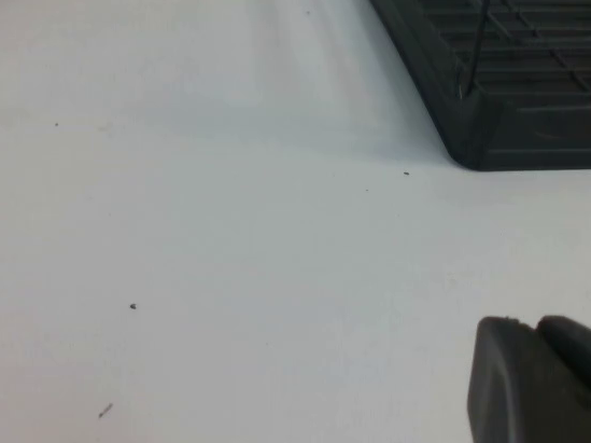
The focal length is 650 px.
Of the spot at pixel <417, 224> and the spot at pixel <438, 135>, the shallower in depth is the spot at pixel <417, 224>.
The range from the camera to the spot at pixel <483, 143> is 38.2 centimeters.
The additional distance from the camera to the spot at pixel <23, 47>, beyond the spot at pixel <301, 149>, is 9.4 centimeters.
The spot at pixel <217, 106> sits 43.4 centimeters from the camera.
A string stretched from the spot at pixel <23, 47> to the spot at pixel <483, 143> would measure 34.4 centimeters.
